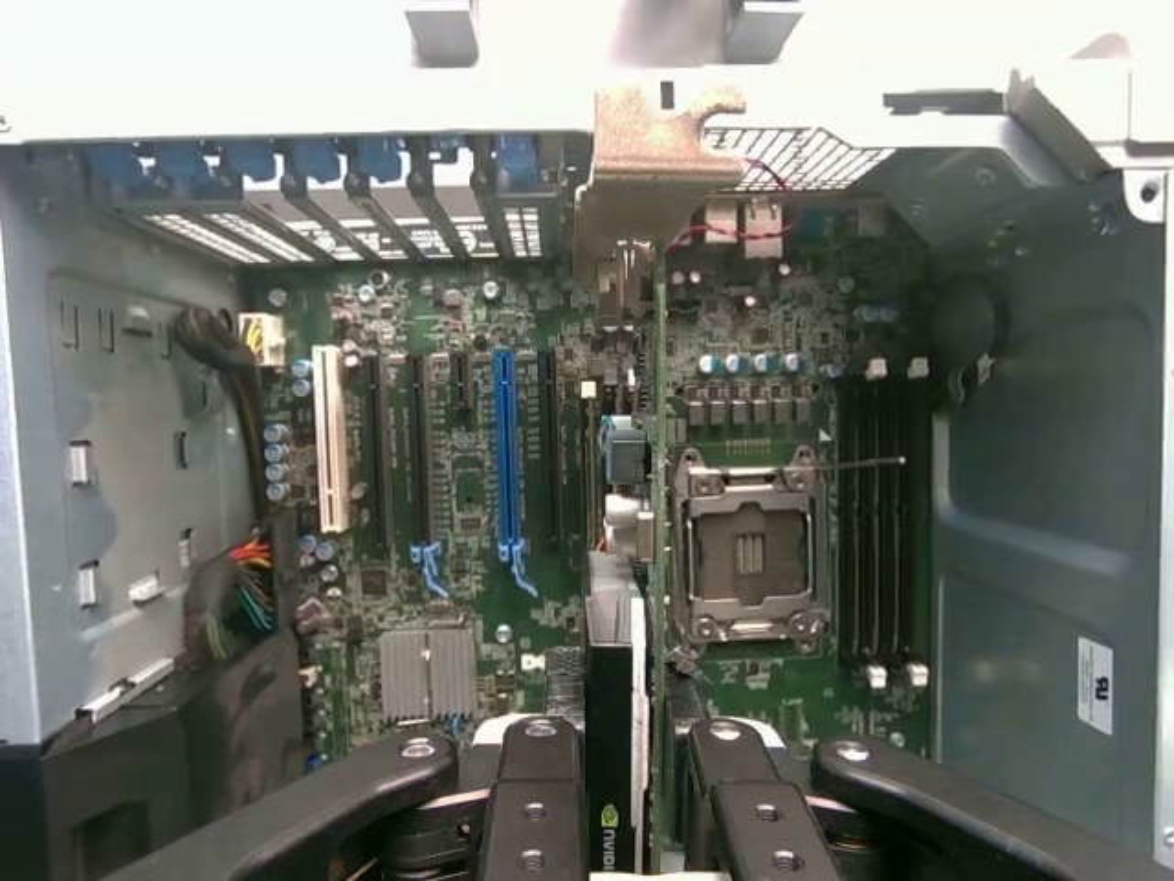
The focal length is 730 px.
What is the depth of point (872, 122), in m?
0.21
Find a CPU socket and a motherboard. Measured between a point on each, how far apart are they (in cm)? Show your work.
CPU socket: at (753, 549), depth ≈ 35.1 cm
Motherboard: at (459, 441), depth ≈ 34.5 cm
Gap across the image ≈ 15.1 cm
Depth gap = 35.1 - 34.5 = 0.6 cm
Straight-line distance = √(gap across the image² + depth gap²) = √(15.1² + 0.6²) = 15.1 cm
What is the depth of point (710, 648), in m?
0.35
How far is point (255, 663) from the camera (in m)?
0.28
